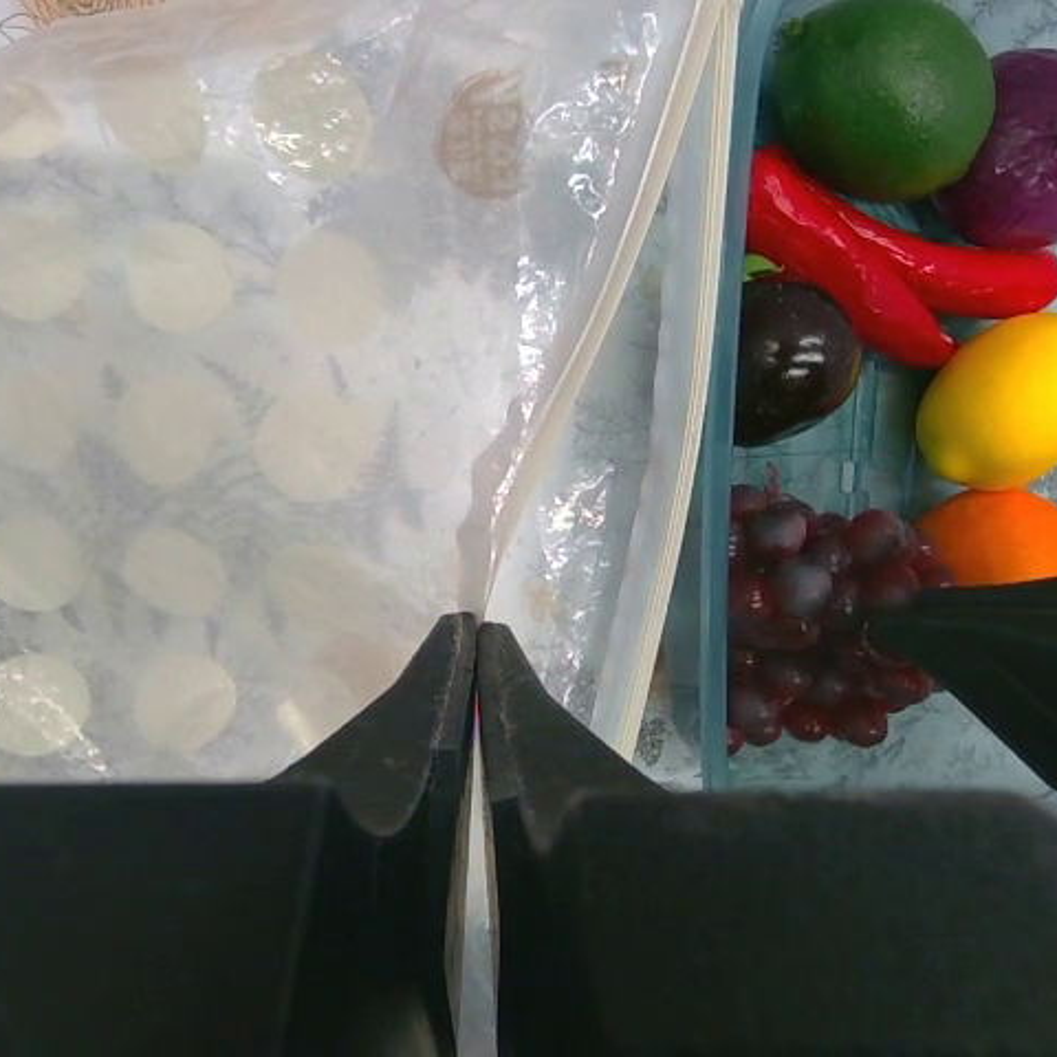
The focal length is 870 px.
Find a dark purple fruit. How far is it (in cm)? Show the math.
Location: (800, 351)
Endpoints: (796, 433), (804, 284)
Size in the image = sqrt((804 - 796)^2 + (433 - 284)^2) = 149 px
Actual size: about 5.3 cm
Depth = focal length * actual size / size in the image = 870 * 5.3 / 149 = 30.9 cm
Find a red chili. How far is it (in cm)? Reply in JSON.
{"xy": [800, 232], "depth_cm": 31.6}
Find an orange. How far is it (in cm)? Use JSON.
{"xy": [996, 538], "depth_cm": 36.6}
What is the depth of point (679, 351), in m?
0.28
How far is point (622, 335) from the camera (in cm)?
33.9
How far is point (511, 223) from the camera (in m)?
0.31
